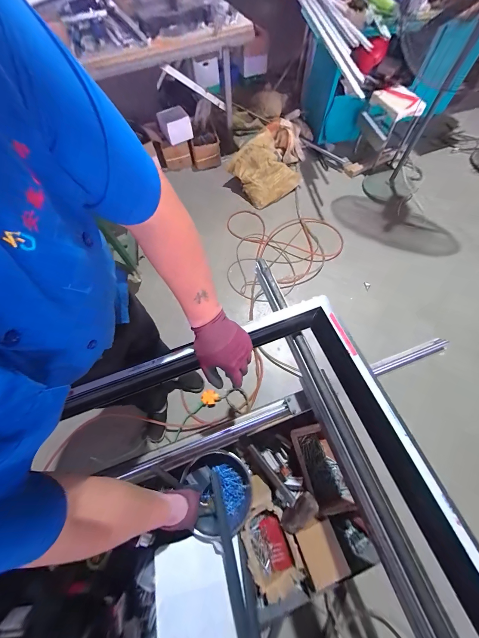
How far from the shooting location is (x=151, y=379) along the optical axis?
54.8cm

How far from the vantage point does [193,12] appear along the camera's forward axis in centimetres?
168.4

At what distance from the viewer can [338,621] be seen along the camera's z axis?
1020 mm

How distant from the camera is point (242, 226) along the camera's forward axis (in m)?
2.017

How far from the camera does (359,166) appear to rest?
226.5cm

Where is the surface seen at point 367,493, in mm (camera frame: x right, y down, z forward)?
(258, 353, 467)

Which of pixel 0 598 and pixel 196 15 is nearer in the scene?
pixel 0 598

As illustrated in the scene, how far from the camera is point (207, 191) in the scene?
2.204 metres

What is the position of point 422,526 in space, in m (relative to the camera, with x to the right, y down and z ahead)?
(0.337, 0.382, 0.426)

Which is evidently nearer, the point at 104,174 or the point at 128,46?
the point at 104,174

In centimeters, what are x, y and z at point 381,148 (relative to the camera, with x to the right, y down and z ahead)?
(132.3, -159.1, 215.3)

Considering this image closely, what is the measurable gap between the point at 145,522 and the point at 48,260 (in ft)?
1.631

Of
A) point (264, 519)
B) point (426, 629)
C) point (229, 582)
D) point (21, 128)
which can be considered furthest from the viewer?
point (264, 519)

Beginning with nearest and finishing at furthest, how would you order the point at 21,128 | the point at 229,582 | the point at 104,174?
the point at 21,128, the point at 104,174, the point at 229,582

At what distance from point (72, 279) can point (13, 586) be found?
1071 millimetres

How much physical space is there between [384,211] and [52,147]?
2433 mm

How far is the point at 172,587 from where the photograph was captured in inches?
30.21

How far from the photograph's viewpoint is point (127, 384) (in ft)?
1.757

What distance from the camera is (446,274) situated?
1.673 m

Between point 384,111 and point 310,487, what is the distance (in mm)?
2861

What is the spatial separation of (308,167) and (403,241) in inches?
47.06

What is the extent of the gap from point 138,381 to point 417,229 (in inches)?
94.31

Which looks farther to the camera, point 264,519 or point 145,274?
point 145,274
